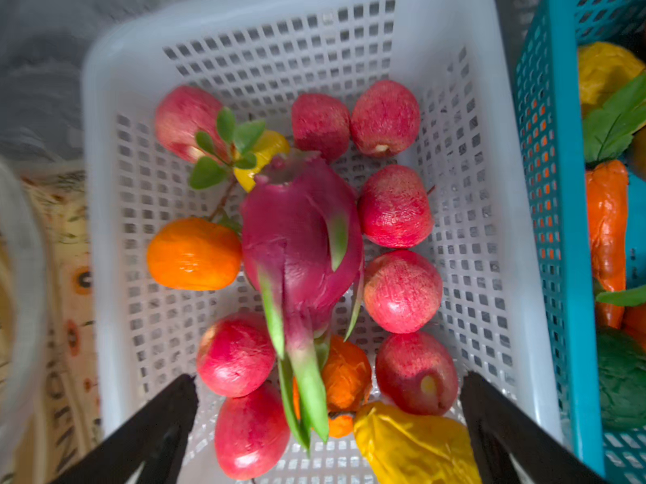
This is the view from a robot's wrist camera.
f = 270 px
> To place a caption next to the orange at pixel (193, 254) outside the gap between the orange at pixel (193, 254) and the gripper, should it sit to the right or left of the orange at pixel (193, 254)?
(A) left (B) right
A
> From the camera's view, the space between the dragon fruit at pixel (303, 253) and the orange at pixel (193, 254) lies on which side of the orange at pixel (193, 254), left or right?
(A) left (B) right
B
